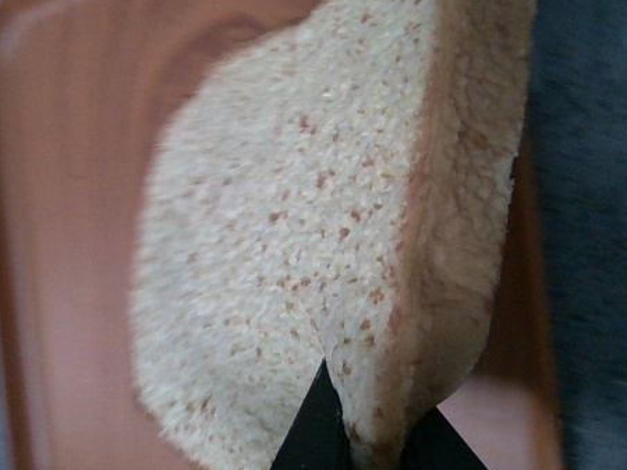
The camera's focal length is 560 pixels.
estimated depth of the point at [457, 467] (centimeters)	7.0
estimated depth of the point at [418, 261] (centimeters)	7.4
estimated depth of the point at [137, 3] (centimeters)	21.3
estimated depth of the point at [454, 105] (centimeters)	7.7
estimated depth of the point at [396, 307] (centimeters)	7.4
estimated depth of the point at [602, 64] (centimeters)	15.0
